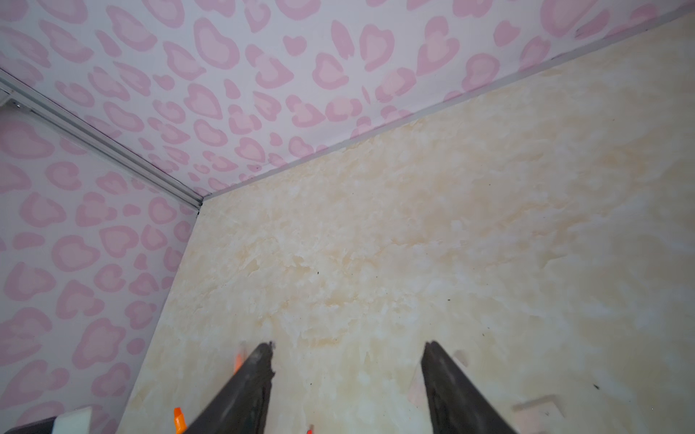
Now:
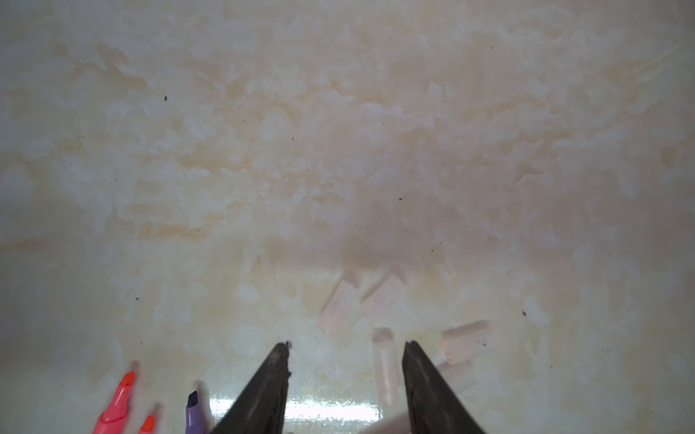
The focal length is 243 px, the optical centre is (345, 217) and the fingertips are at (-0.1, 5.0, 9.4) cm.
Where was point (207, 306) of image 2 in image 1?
[344, 388]
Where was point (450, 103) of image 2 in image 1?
[469, 229]
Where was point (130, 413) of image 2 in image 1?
out of view
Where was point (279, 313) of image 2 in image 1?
[384, 391]
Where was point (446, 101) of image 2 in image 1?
[465, 228]
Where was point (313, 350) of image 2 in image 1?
[409, 421]
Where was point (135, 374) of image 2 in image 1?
[311, 432]
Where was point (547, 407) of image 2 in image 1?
out of view
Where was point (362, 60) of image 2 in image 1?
[407, 222]
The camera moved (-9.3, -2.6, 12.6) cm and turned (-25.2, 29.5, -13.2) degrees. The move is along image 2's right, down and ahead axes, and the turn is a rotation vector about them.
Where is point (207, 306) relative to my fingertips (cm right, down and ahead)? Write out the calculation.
Match in image 1: (344, 388)
Lens distortion: small, but non-square pixels can throw off triangulation
Depth by eye ≈ 17.9 cm
Right of the camera ≈ -10.1 cm
Down from the camera ≈ 6.1 cm
Offset = (right, down, depth) - fingertips = (-10.1, 6.1, 17.9) - (-0.1, 5.0, 9.4) = (-10.0, 1.1, 8.5) cm
Is that point where the fingertips would close? no
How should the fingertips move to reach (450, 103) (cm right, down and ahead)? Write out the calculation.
Match in image 1: (469, 229)
Lens distortion: small
With the camera's turn undone = (469, 229) rotated by (25.2, -29.5, 13.2) degrees = (343, 134)
Shift in x = 343 - 450 = -107 px
Pixels from centre = 343 - 345 = -2 px
Depth = (focal length · move right - pixels from centre · move ahead) / shift = (243 · (-9.3) - (-2) · 12.6) / (-107) = (-2259.9 - (-25.2)) / (-107) = -2234.7 / (-107) = 20.9 cm
Right of the camera ≈ 9.0 cm
Down from the camera ≈ -9.1 cm
Offset = (right, down, depth) - fingertips = (9.0, -9.1, 20.9) - (-0.1, 5.0, 9.4) = (9.1, -14.1, 11.5) cm
Is that point where the fingertips would close? no
